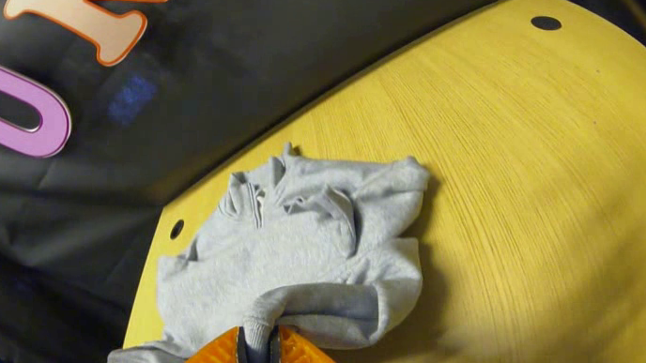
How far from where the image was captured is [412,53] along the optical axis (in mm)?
457

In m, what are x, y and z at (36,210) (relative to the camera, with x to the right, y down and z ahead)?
(-0.723, 0.068, 0.508)

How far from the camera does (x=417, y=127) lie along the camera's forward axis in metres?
0.364

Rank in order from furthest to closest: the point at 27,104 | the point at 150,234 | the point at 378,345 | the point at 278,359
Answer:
the point at 150,234 > the point at 27,104 > the point at 378,345 > the point at 278,359

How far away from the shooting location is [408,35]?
43.1 centimetres

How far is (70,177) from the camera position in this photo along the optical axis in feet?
1.677

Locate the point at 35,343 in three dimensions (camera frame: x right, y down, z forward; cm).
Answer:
(-99.1, 65.6, 54.0)

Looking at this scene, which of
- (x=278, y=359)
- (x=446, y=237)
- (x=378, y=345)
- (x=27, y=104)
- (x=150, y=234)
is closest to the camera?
(x=278, y=359)

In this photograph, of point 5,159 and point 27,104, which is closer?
point 27,104

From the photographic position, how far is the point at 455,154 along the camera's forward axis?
30.6 centimetres

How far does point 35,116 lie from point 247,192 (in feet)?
1.528

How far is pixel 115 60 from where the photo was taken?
36.3cm

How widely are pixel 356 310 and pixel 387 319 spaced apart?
22 mm

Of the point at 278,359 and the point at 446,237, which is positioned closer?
the point at 278,359

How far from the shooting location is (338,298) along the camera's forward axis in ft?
0.527

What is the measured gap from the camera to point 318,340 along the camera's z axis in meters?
0.141

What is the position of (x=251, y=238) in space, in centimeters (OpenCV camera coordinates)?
(-8.9, 8.2, 36.4)

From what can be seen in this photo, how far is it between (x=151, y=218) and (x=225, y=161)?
299 mm

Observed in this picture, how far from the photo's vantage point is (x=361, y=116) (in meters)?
0.448

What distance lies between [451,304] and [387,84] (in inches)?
14.50

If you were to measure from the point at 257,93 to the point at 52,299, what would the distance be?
3.269ft

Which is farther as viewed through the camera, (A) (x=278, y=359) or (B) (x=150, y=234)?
(B) (x=150, y=234)

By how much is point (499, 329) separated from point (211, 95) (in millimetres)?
514
